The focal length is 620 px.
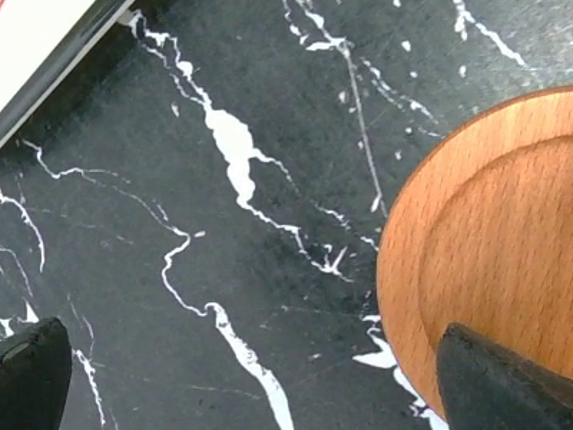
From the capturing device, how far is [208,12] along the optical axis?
173 mm

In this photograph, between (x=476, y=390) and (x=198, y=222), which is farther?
(x=198, y=222)

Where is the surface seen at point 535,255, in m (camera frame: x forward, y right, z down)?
(0.140, 0.055, 0.009)

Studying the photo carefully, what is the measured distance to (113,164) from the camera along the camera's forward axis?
19.2cm

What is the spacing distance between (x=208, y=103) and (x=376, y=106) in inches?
1.90

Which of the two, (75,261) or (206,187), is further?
(75,261)

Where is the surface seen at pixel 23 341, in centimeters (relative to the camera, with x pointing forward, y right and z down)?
(12.2, -5.4, 2.6)

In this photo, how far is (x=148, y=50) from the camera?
0.182 meters

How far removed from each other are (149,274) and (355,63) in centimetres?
8.9

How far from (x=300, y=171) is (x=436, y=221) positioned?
0.133 feet

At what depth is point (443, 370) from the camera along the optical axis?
0.145 m

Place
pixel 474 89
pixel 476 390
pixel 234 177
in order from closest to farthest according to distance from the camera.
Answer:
1. pixel 476 390
2. pixel 474 89
3. pixel 234 177

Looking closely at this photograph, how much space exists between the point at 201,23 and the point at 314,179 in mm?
54

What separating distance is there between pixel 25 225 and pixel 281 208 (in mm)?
97

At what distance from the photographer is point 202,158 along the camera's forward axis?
0.179 metres

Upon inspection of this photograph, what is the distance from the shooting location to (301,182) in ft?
0.552

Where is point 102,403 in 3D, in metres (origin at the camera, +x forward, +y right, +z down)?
(0.207, -0.064, 0.065)

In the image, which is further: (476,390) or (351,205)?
(351,205)

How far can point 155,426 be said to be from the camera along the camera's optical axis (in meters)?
0.199

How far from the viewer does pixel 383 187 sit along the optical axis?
160 mm

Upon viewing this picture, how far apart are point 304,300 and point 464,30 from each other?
0.260 feet

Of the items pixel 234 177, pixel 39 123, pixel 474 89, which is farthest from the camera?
pixel 39 123

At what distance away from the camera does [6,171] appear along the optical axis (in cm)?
21.0
